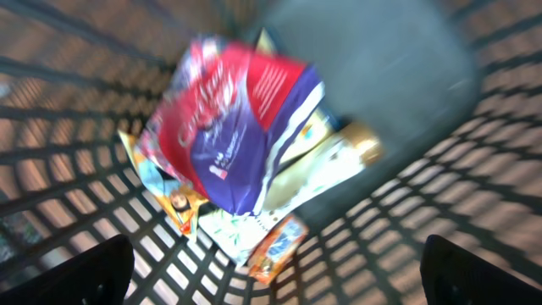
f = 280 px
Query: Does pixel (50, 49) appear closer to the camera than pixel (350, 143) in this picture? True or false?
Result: True
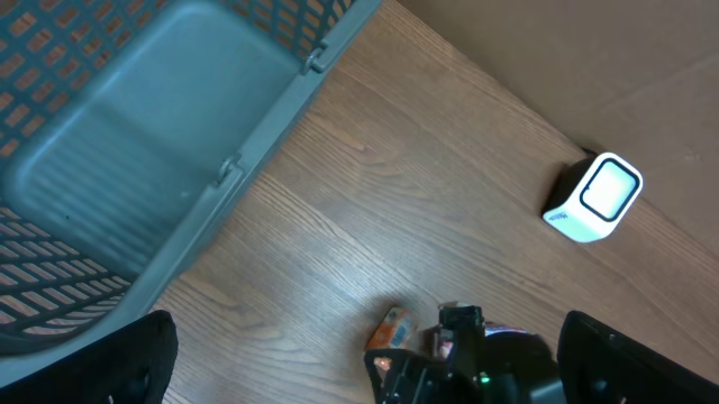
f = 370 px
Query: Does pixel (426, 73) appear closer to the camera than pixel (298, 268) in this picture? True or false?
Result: False
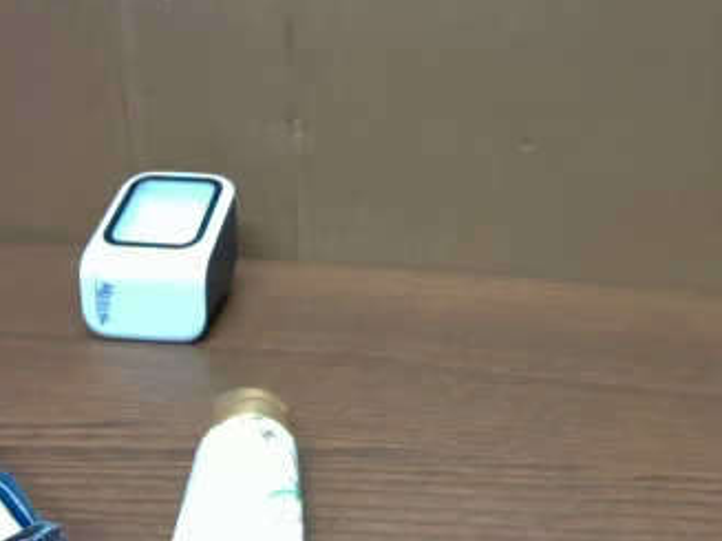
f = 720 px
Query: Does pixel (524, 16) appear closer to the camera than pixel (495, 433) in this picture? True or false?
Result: False
